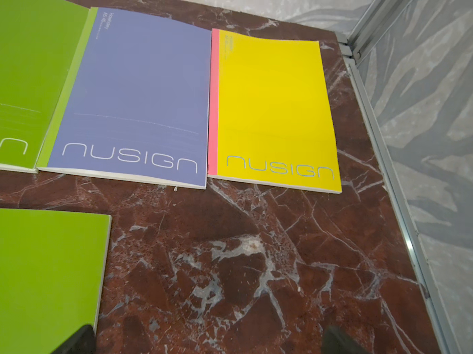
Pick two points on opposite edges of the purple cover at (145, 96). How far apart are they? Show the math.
Real size ≈ 13.8 cm
Edge pixels: (73, 86), (208, 105)
Apparent size = √((208 − 73)² + (105 − 86)²) = 136 px
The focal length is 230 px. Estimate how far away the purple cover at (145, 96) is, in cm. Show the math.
Depth = focal length × real size / apparent size = 230 × 13.8 / 136 = 23.3 cm
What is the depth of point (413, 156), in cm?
32.4
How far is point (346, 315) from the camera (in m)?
0.206
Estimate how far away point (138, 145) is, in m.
0.217
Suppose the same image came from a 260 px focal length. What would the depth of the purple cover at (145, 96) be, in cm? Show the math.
Depth = focal length × real size / apparent size = 260 × 13.8 / 136 = 26.4 cm
